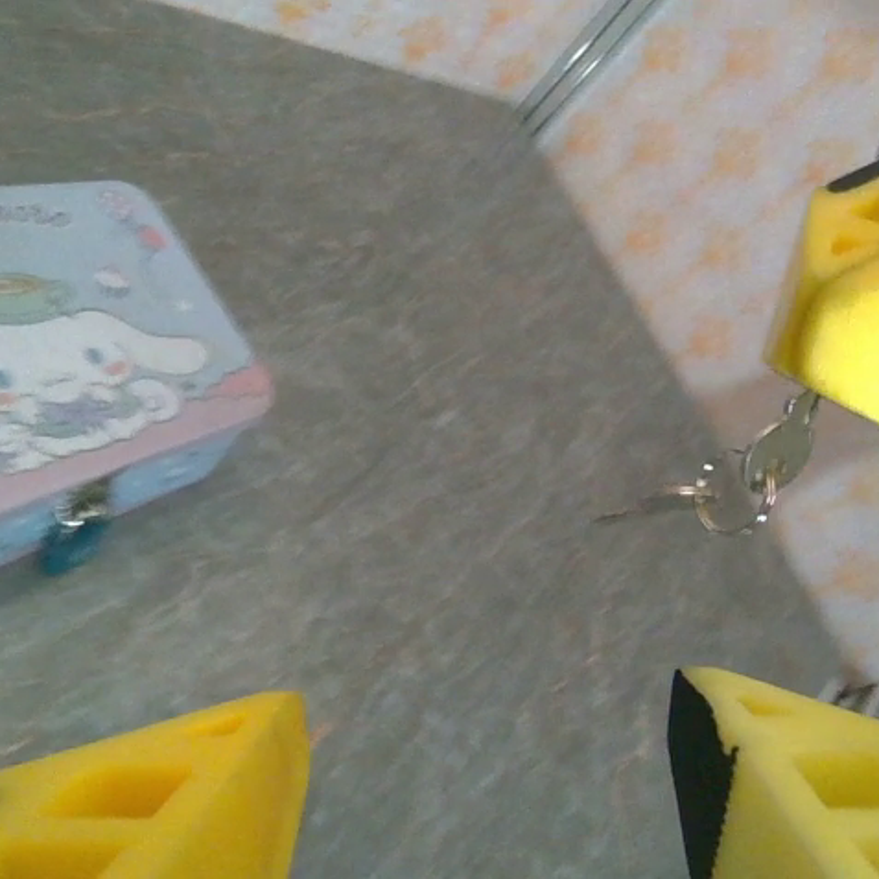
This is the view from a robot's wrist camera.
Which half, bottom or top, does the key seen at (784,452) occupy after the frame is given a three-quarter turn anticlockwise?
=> bottom
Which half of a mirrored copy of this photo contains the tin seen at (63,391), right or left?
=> right
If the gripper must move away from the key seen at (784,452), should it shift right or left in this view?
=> left
